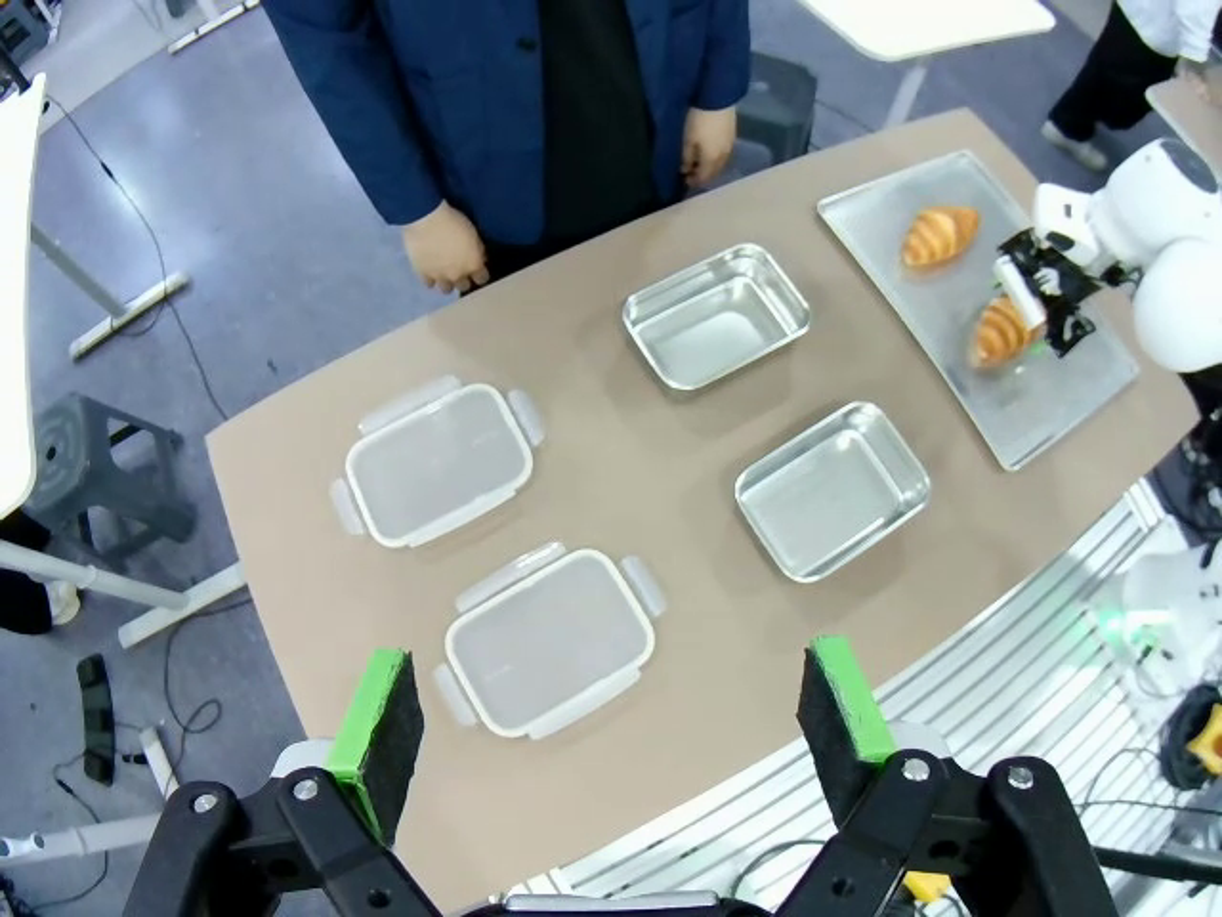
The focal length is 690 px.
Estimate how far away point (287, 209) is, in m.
1.916
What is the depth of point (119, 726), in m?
1.443
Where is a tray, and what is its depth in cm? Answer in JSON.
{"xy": [1028, 402], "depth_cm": 73.7}
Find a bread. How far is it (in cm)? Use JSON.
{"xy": [940, 237], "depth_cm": 76.1}
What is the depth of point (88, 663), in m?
1.471
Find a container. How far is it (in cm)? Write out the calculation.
Pixel: (548, 639)
Edge pixels: (446, 703), (650, 575)
Size in pixels = sqrt((650 - 446)^2 + (703 - 575)^2) = 241 px
Physical size: about 24.0 cm
Distance = focal length * physical size / size in pixels = 690 * 24.0 / 241 = 68.7 cm
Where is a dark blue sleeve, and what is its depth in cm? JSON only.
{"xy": [333, 39], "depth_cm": 51.6}
